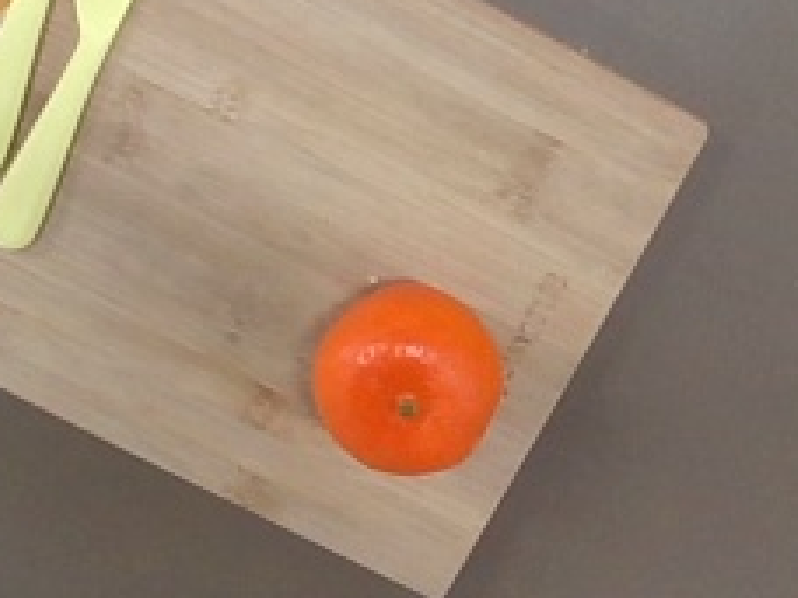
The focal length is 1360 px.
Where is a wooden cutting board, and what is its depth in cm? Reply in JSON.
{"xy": [316, 120], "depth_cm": 55.4}
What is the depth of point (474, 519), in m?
0.588
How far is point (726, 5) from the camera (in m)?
0.556
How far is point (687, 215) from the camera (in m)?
0.573
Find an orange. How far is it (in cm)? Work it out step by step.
Location: (411, 379)
Endpoints: (365, 464), (449, 295)
Apparent size = sqrt((449 - 365)^2 + (464 - 295)^2) = 189 px
Real size: about 7.3 cm
Distance from the camera = focal length * real size / apparent size = 1360 * 7.3 / 189 = 52.5 cm
